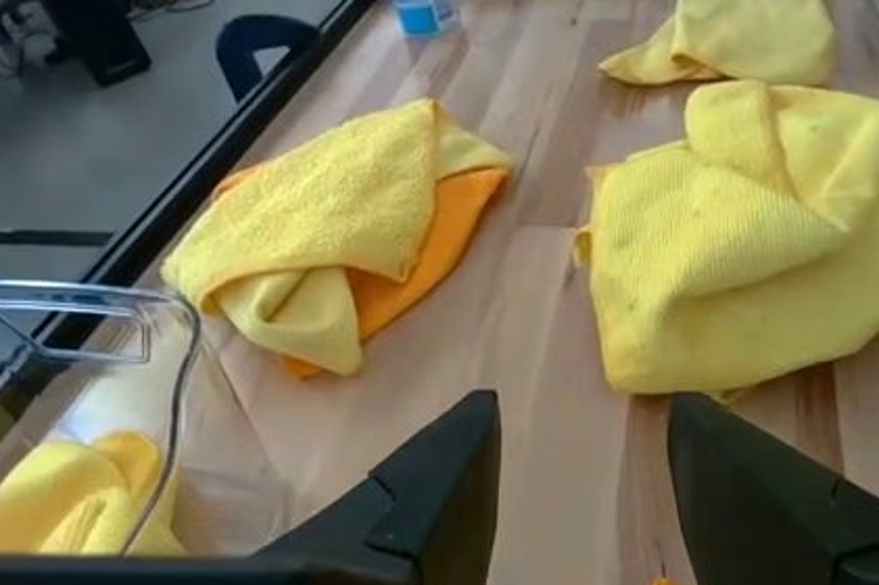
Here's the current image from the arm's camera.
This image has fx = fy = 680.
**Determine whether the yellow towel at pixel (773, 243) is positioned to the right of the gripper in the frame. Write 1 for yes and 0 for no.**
1

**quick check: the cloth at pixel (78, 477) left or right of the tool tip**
Confirmed: left.

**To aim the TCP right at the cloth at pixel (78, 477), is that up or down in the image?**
Needs to go down.

